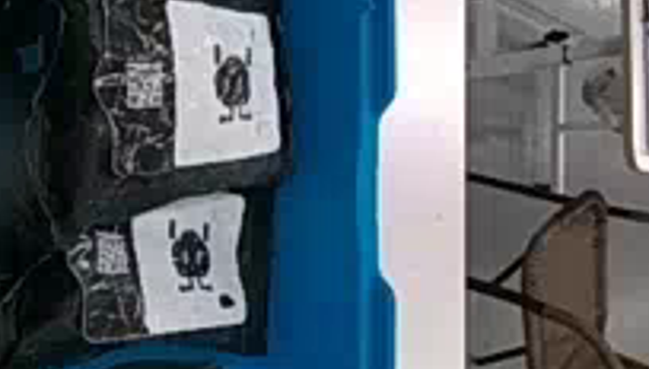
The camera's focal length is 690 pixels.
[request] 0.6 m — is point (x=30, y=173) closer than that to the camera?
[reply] Yep
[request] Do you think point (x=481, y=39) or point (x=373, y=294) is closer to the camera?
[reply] Point (x=373, y=294)
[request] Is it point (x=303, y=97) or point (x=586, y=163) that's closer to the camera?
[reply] Point (x=303, y=97)
